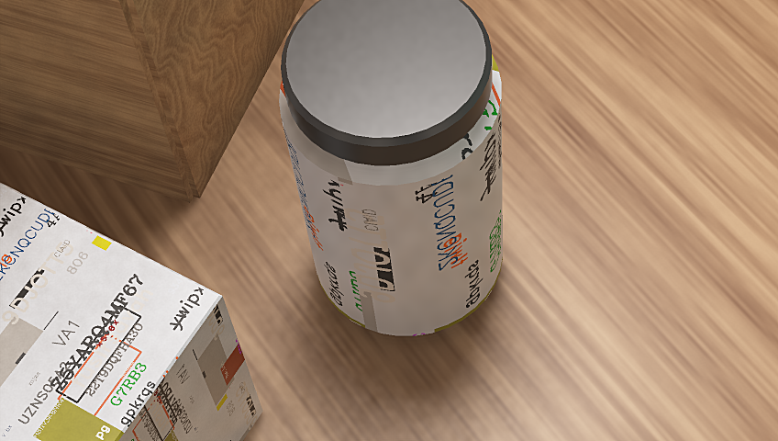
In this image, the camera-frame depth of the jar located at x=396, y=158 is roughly 46.7 centimeters.
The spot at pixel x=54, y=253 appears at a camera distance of 49.4 centimeters.
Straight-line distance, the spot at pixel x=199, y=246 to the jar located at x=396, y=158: 16.0 centimeters.
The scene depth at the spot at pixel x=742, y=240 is 58.5 centimeters.
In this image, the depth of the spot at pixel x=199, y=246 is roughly 60.2 centimeters.
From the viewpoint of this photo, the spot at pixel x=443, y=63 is 47.4 centimeters away.
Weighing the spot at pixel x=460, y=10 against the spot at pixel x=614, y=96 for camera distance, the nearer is the spot at pixel x=460, y=10.
